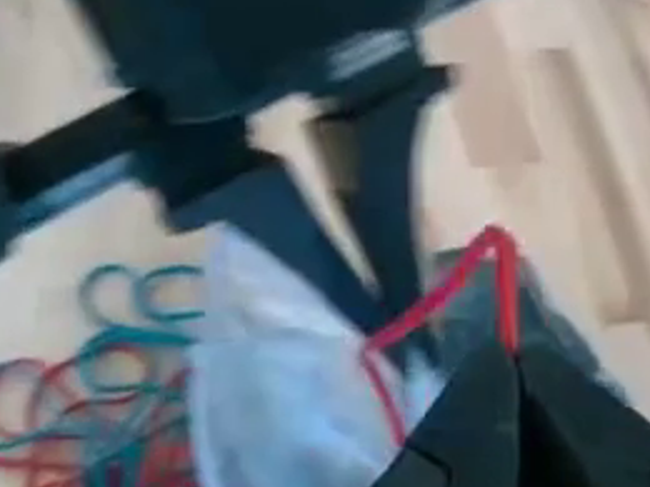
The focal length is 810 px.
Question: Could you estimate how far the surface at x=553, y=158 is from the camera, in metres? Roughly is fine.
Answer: The camera is 0.44 m from the surface at x=553, y=158.

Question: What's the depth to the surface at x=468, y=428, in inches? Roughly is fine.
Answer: Roughly 3 in.

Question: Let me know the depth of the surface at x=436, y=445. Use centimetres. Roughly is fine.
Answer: That's 7 cm.

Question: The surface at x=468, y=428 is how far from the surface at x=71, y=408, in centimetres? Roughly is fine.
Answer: About 31 cm apart.

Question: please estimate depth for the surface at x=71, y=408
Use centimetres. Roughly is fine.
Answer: Depth: 36 cm.

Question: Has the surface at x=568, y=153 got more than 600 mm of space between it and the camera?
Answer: No.

